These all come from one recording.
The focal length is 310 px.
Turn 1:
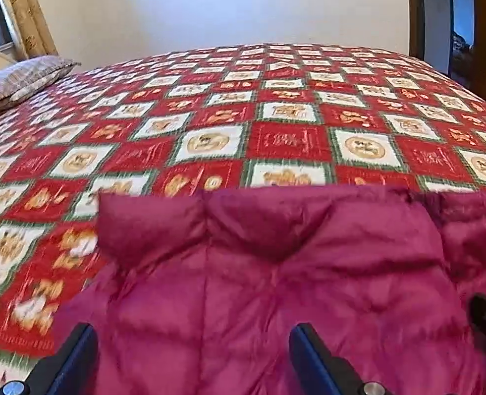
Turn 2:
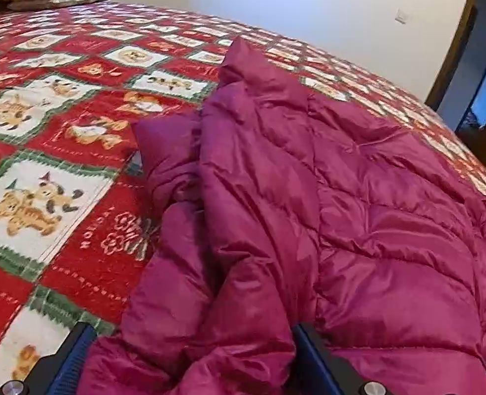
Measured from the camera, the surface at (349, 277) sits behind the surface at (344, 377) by 4.9 cm.
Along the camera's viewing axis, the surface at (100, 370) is 7.8 cm out.
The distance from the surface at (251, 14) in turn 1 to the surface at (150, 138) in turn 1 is 181.7 cm.
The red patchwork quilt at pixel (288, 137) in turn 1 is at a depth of 37.3 cm.
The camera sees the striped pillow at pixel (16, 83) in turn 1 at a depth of 94.4 cm.
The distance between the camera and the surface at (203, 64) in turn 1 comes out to 84.7 cm.
